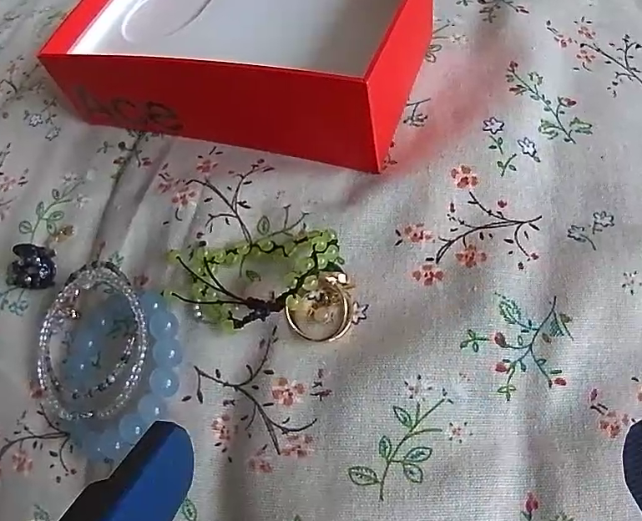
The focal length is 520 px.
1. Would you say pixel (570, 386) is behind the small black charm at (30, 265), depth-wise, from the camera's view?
no
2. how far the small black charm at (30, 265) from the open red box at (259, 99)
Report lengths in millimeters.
That's roughly 132 mm.
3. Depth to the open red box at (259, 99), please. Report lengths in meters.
Looks like 0.198 m.
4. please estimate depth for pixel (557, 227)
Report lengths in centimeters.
Depth: 19.7 cm.
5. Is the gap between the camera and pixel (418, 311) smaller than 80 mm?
no
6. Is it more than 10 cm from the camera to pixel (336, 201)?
yes
